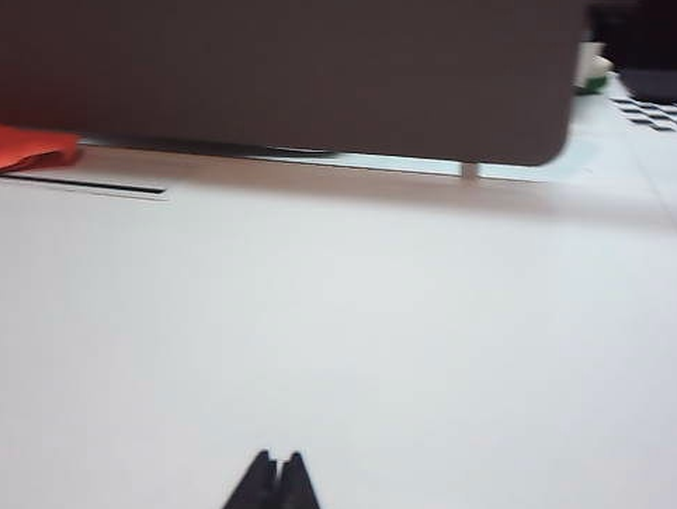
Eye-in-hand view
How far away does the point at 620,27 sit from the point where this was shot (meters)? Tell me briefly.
Maybe 3.142 m.
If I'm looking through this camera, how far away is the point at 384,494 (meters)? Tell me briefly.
I'd estimate 0.323 m.
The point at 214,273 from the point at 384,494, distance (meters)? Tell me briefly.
I'd say 0.262 m.
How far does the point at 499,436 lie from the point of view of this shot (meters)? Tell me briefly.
It's 0.360 m away.
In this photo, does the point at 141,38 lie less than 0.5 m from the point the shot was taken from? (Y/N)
N.
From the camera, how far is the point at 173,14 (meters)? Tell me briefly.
That's 0.711 m.
